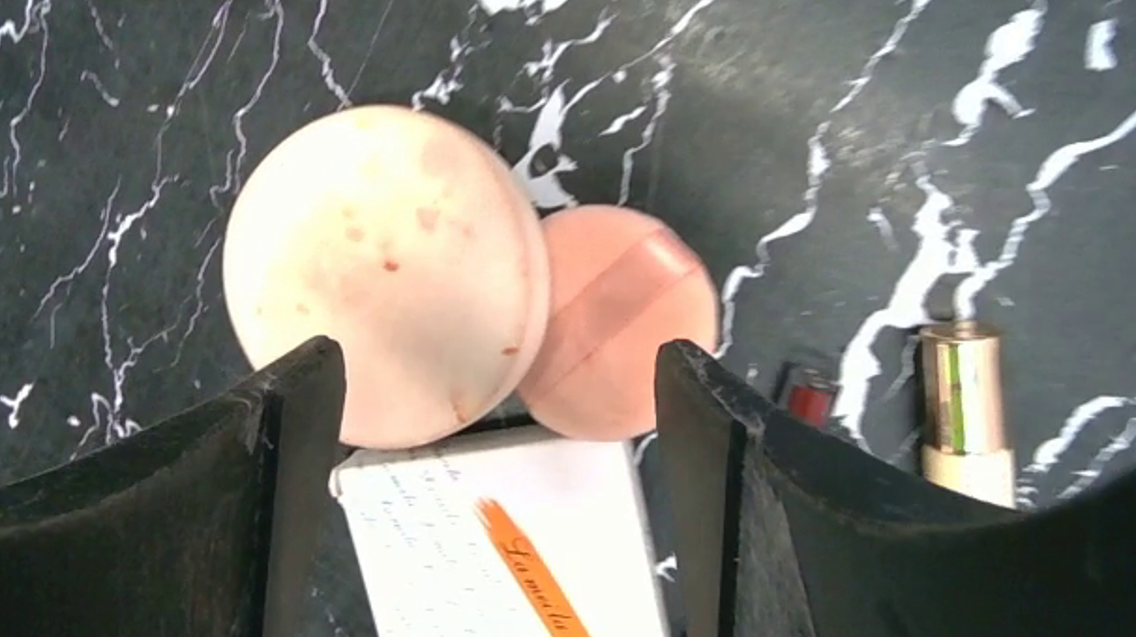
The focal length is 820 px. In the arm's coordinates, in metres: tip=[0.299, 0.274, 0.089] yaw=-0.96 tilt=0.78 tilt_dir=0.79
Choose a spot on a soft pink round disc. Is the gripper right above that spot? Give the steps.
Soft pink round disc: pixel (385, 255)
Spot straight below the gripper: (535, 310)
Error right in the picture ~ -0.038 m
Error up in the picture ~ 0.012 m
Picture right, in the arm's axes = (cos(yaw), sin(yaw)) = (cos(-0.96), sin(-0.96)) = (0.574, -0.819)
Picture up, in the arm's axes = (-sin(yaw), cos(yaw)) = (0.819, 0.574)
Move = error right * picture right + error up * picture up = -0.038 * (0.574, -0.819) + 0.012 * (0.819, 0.574) = (-0.012, 0.038) m
Goal = tip + move = (0.299, 0.274) + (-0.012, 0.038) = (0.287, 0.312) m
Distance to move = sqrt((-0.012)**2 + 0.038**2) = 0.040 m
Lined up (within 0.02 m)? 0.040 >= 0.02, so no
